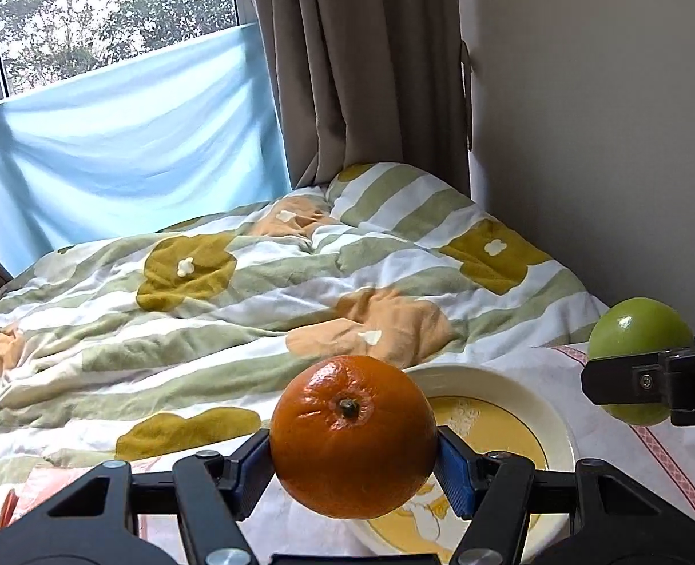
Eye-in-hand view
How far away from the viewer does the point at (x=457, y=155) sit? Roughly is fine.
Looking through the camera, the point at (x=457, y=155) is about 55 inches away.

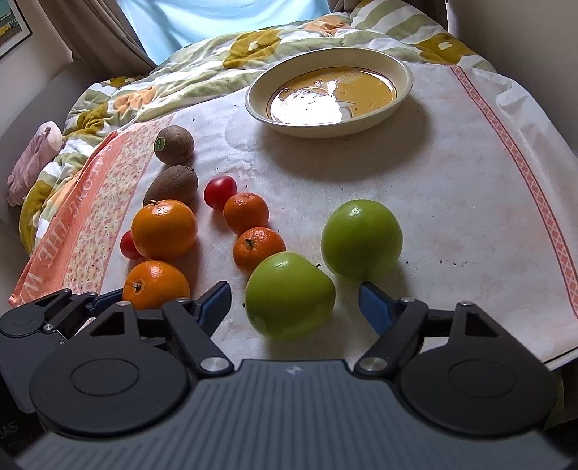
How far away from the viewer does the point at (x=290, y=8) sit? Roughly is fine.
Looking through the camera, the point at (x=290, y=8) is about 45 inches away.

